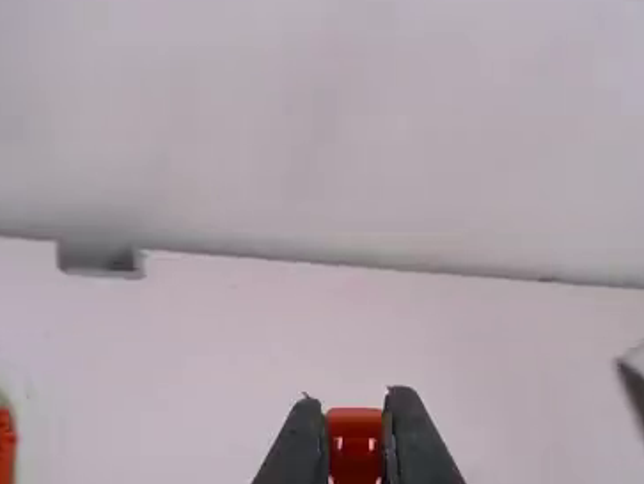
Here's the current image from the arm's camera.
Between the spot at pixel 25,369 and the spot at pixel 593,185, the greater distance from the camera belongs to the spot at pixel 593,185.
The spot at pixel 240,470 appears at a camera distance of 49.6cm.
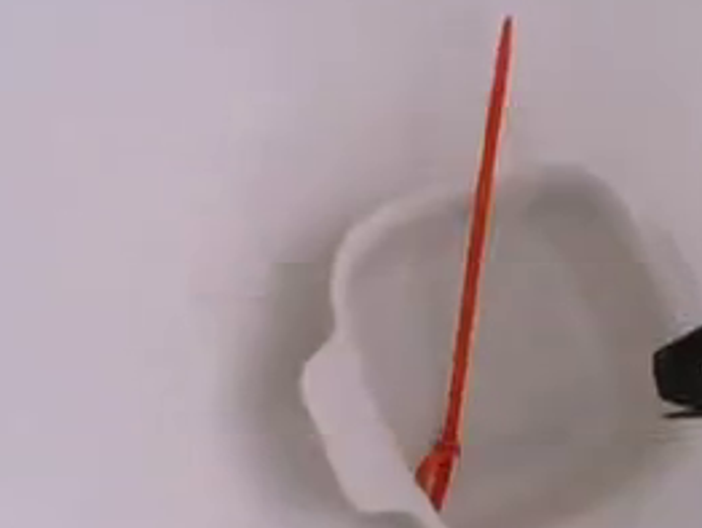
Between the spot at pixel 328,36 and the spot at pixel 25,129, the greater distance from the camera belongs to the spot at pixel 328,36.
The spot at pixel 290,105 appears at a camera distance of 44.1cm.
